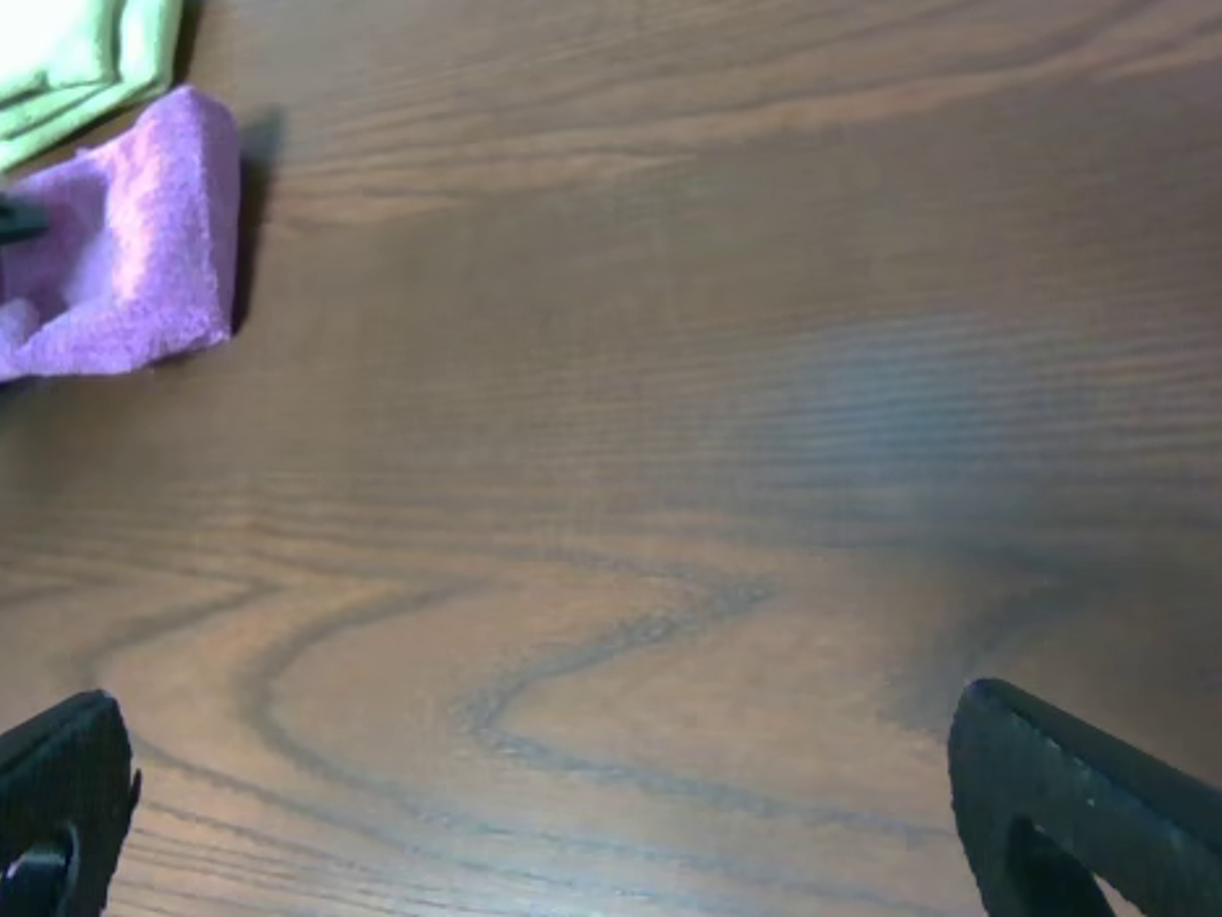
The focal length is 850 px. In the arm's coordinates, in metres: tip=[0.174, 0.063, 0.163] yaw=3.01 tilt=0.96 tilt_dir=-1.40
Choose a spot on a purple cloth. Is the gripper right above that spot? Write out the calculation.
Purple cloth: pixel (103, 293)
Spot straight below the gripper: (765, 827)
Offset right in the picture ≈ -0.281 m
Offset up in the picture ≈ 0.239 m
Picture right, in the arm's axes = (cos(yaw), sin(yaw)) = (cos(3.01), sin(3.01)) = (-0.991, 0.131)
Picture up, in the arm's axes = (-sin(yaw), cos(yaw)) = (-0.131, -0.991)
Move = offset right × picture right + offset up × picture up = -0.281 × (-0.991, 0.131) + 0.239 × (-0.131, -0.991) = (0.247, -0.274) m
Goal = tip + move = (0.174, 0.063) + (0.247, -0.274) = (0.421, -0.211) m
Distance to move = √(0.247² + (-0.274)²) = 0.369 m
Lined up (within 0.02 m)? 0.369 ≥ 0.02, so no
